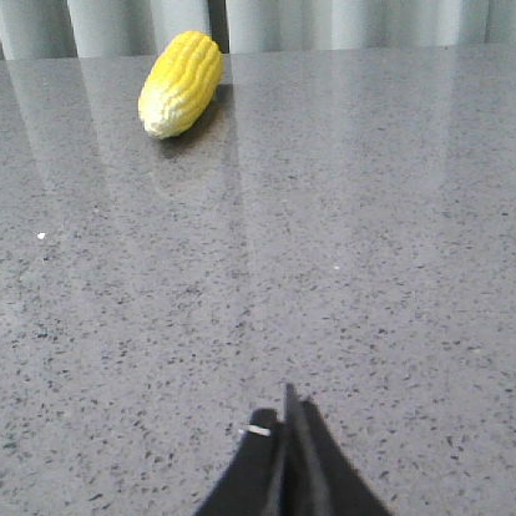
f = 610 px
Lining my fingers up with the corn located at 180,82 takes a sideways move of 74 mm left.
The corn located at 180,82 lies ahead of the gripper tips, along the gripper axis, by 362 mm.
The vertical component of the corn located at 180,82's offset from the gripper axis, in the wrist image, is 52 mm up.
